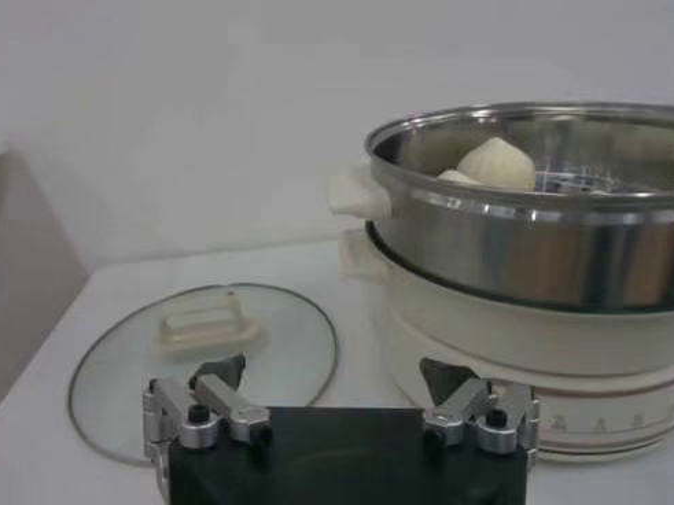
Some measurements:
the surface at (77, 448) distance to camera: 0.388 m
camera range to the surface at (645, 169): 0.441 m
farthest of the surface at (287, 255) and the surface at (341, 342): the surface at (287, 255)
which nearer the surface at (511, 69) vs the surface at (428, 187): the surface at (428, 187)
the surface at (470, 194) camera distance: 0.279 m
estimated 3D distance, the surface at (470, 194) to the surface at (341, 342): 0.271 m
